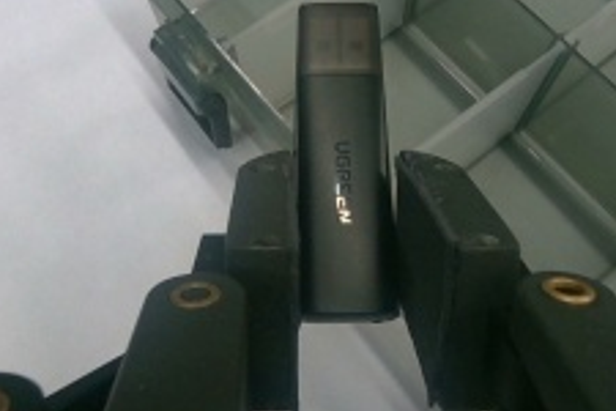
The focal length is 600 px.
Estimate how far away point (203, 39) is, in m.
0.141
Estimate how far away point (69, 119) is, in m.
0.181
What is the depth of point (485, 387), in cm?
8.1
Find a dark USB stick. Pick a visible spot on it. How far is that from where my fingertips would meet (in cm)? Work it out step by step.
Where the fingertips would meet: pixel (350, 250), depth ≈ 11.2 cm
Dark USB stick: pixel (346, 179), depth ≈ 10.3 cm
Ahead = object depth − fingertip depth = 10.3 − 11.2 = -0.9 cm
Right of the fingertips ≈ -0.1 cm
Down from the fingertips ≈ -1.3 cm
Straight-line distance = √(ahead² + right² + down²) = √((-0.9)² + (-0.1)² + (-1.3)²) = 1.6 cm
